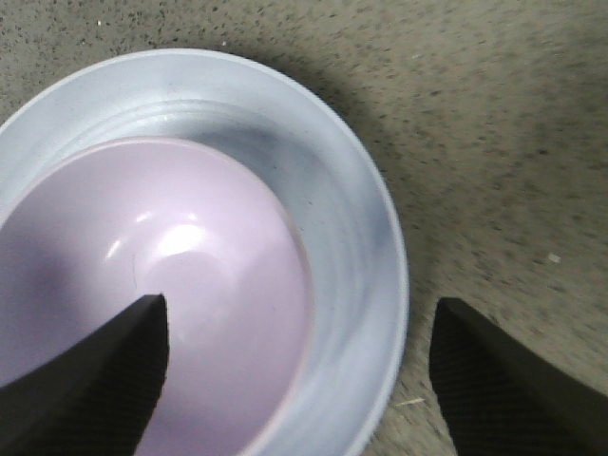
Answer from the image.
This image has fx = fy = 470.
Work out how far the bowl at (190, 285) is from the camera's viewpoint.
21.4 centimeters.
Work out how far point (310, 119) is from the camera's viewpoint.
20.7 centimeters.
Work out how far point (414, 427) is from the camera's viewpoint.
19.6 centimeters.
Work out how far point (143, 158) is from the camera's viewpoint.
18.9 centimeters.
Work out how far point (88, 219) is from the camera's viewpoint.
20.8 centimeters.
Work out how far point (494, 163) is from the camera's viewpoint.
21.4 centimeters.
